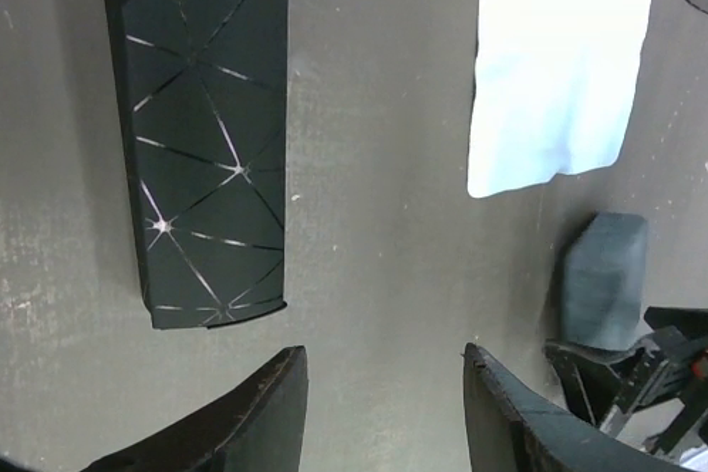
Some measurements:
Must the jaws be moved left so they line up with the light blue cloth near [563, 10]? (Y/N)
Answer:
N
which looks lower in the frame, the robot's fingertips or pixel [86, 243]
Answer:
the robot's fingertips
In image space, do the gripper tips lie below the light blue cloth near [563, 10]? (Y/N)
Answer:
Y
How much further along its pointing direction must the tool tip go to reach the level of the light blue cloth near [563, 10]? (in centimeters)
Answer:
around 22.2 centimeters
